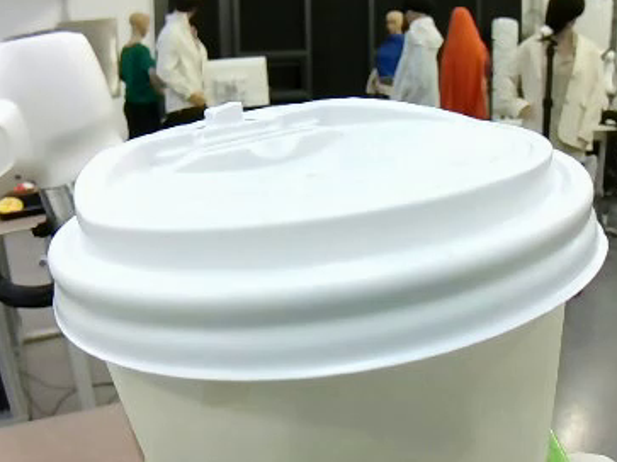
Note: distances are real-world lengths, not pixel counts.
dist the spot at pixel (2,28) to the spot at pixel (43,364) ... 4.2 m
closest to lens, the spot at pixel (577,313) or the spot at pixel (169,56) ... the spot at pixel (577,313)
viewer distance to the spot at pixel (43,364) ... 2.8 m
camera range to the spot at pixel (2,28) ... 5.5 m
